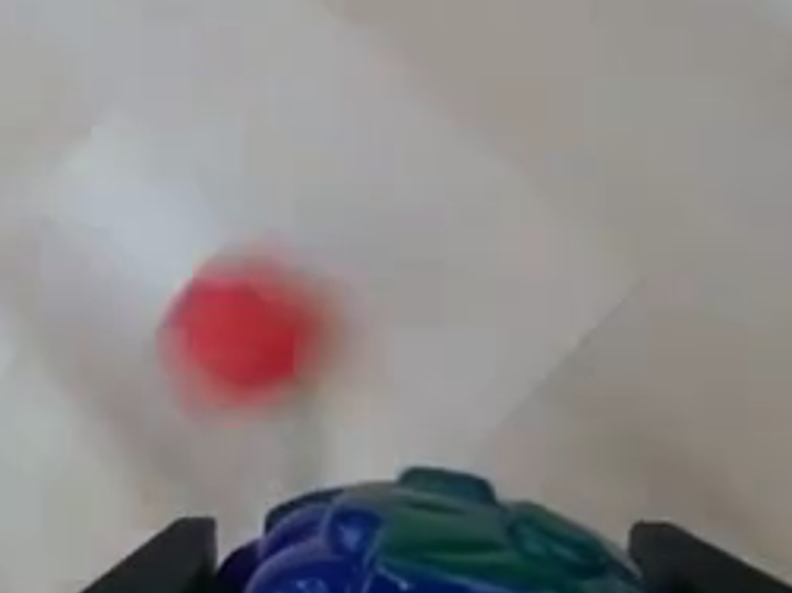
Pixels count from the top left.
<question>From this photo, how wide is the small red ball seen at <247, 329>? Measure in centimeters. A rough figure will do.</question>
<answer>Approximately 3 centimeters</answer>
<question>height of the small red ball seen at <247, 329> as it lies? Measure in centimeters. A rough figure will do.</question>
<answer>Approximately 2 centimeters</answer>
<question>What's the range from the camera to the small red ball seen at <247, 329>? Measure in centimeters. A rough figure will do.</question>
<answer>Approximately 18 centimeters</answer>
